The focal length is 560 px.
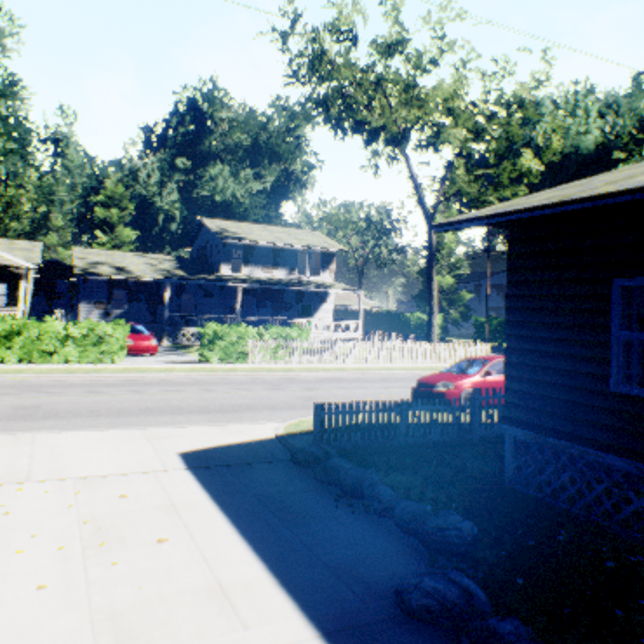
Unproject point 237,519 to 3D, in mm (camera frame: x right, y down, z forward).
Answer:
(-1153, 2667, 7859)

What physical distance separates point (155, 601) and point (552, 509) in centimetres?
601

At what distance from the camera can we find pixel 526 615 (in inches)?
227

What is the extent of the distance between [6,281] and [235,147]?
33.6m

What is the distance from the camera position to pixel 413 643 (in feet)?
17.1

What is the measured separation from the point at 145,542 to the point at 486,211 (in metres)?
6.96

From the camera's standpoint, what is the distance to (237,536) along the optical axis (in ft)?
23.9

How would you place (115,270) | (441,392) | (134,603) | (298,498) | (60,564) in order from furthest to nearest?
(115,270) > (441,392) > (298,498) > (60,564) > (134,603)

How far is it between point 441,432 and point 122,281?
33.6 m

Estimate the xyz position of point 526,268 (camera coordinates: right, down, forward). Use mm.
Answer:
(3463, -925, 9375)

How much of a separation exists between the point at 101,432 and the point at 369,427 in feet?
18.9

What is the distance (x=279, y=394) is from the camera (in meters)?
18.8

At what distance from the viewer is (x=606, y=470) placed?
816 cm

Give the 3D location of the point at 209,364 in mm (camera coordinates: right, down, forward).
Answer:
(-5155, 1870, 25831)

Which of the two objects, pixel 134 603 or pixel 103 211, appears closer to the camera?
pixel 134 603

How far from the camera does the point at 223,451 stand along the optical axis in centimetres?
1117

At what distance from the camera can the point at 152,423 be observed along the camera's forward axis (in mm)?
13380

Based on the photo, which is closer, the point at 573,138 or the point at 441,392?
the point at 441,392

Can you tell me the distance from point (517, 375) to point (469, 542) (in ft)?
11.5

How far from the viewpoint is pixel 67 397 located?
16.3 meters

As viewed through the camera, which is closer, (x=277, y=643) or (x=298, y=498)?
(x=277, y=643)

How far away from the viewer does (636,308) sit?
36.3ft

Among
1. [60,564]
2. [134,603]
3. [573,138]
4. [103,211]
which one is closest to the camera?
[134,603]
